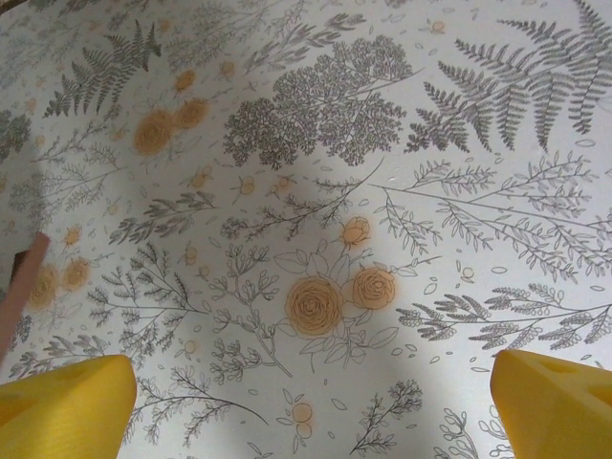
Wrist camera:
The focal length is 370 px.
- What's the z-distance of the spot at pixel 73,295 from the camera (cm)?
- Around 31.9 cm
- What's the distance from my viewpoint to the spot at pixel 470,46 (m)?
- Around 0.257 m
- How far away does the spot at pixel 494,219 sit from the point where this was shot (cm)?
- Around 22.2 cm
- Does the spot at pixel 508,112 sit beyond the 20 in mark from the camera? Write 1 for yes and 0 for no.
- 0
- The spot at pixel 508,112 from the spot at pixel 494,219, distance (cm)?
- Around 7.2 cm
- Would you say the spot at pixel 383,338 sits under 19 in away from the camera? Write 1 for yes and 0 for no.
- 1
